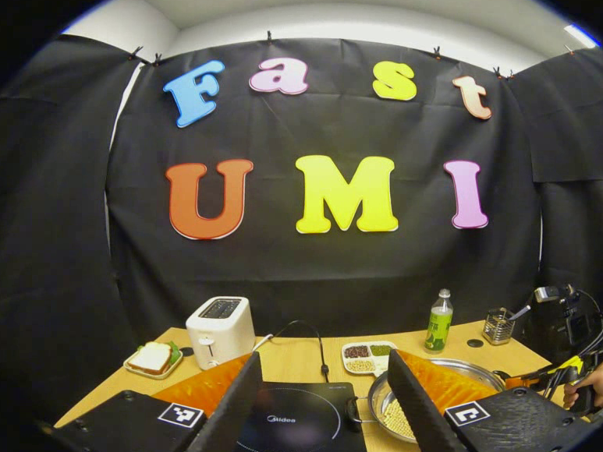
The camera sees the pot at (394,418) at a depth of 10.7 in.
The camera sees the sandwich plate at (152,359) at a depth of 17.6 in.
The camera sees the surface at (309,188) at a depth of 32.5 in.
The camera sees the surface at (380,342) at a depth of 23.5 in.
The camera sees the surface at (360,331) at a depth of 31.5 in.
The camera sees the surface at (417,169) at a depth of 32.3 in.
